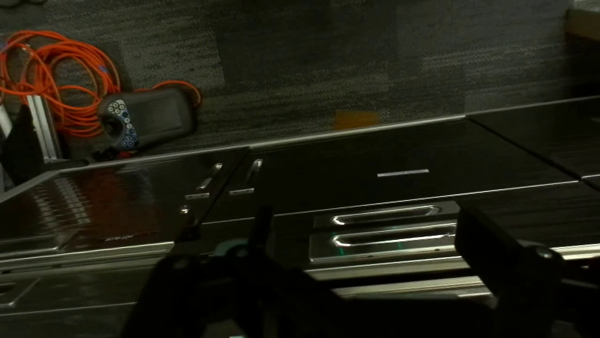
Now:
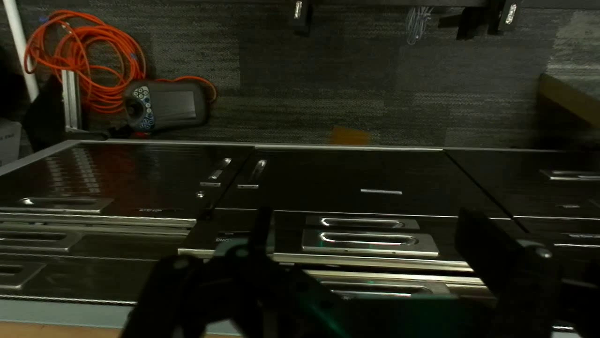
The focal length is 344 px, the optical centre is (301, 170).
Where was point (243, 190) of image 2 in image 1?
[237, 196]
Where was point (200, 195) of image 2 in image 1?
[185, 210]
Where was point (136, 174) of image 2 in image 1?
[113, 197]
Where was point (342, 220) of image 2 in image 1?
[360, 216]
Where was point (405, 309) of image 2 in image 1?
on the gripper
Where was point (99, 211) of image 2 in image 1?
[57, 248]
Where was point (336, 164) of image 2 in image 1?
[344, 150]
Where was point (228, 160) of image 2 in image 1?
[218, 166]
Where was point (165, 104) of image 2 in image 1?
[145, 116]
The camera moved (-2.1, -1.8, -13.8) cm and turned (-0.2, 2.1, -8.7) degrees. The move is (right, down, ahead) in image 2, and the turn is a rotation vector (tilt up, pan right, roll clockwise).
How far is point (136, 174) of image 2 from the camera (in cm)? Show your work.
In image 1: (113, 197)
Lens distortion: small
With the camera's turn undone = (113, 197) rotated by (0.2, -2.1, 8.7) degrees = (94, 166)
Shift in x = 94 - 136 = -42 px
Pixels from centre = 94 - 301 = -207 px
Depth = (focal length × move right - pixels from centre × move ahead) / shift = (344 × (-2.1) - (-207) × (-13.8)) / (-42) = (-722.4 - 2856.6) / (-42) = -3579 / (-42) = 85.2 cm
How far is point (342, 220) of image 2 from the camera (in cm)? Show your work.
In image 1: (360, 216)
Lens distortion: small
With the camera's turn undone = (360, 216) rotated by (0.2, -2.1, 8.7) degrees = (340, 222)
Shift in x = 340 - 342 = -2 px, too small to triangulate
Depth ≈ 63.3 cm
